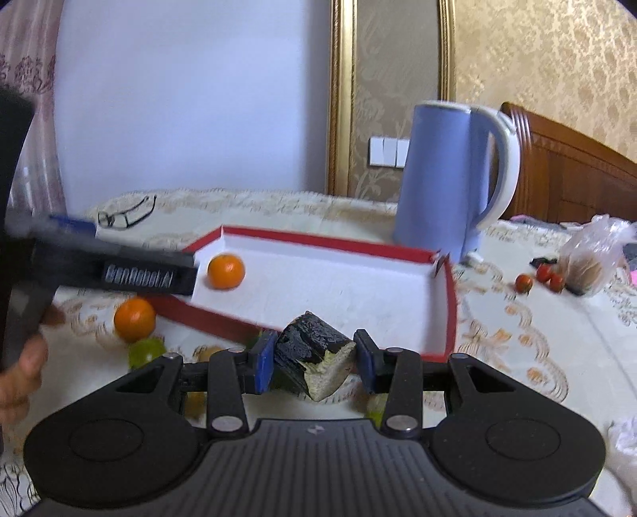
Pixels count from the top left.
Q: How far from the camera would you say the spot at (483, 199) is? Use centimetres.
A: About 36.7 centimetres from the camera.
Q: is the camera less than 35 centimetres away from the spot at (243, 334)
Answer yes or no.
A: yes
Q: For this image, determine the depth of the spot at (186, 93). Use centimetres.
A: 88.6 centimetres or so.
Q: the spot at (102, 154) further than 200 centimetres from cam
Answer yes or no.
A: no
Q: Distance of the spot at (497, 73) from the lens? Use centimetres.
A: Depth: 77.1 centimetres.
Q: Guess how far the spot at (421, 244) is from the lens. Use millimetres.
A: Looks like 422 millimetres.
